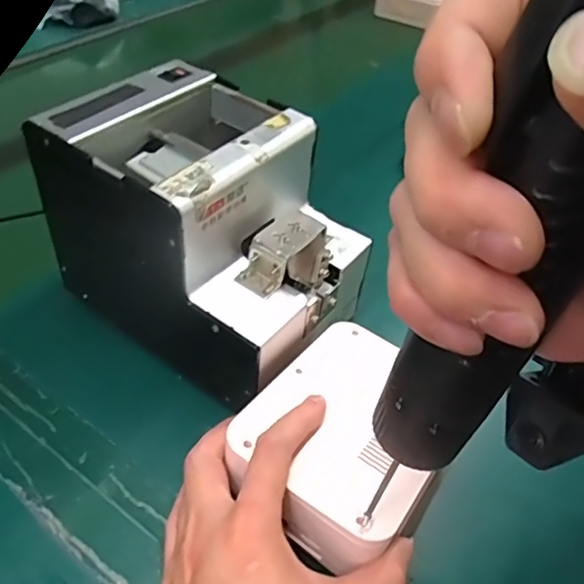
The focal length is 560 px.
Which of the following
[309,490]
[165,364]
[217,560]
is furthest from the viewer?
[165,364]

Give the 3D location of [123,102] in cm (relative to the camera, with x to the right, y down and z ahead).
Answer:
(-10.2, -11.5, 34.2)

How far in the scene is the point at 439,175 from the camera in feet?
0.41

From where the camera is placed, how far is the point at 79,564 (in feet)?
0.97

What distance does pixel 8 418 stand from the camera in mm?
351

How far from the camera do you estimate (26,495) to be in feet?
1.04

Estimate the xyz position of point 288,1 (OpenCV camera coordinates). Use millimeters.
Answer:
(-7, -646, 1245)

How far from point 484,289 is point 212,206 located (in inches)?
7.77

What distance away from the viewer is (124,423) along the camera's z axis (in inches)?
13.94

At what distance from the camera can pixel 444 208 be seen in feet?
0.41

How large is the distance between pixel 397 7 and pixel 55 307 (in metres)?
0.80

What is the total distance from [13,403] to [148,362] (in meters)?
0.09

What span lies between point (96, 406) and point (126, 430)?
0.03 m

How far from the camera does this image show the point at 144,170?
0.33m

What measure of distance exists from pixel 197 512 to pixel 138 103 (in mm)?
240

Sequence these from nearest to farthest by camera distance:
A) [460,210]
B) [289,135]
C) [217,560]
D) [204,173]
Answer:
[460,210] < [217,560] < [204,173] < [289,135]

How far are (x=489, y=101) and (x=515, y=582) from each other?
0.29 metres

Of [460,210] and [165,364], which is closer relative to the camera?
[460,210]

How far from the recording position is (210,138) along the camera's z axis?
1.309ft

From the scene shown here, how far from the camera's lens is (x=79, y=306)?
0.41 metres

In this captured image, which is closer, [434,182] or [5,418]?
[434,182]

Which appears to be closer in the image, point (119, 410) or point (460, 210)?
point (460, 210)

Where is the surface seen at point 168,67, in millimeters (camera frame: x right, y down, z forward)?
(-83, -151, 377)
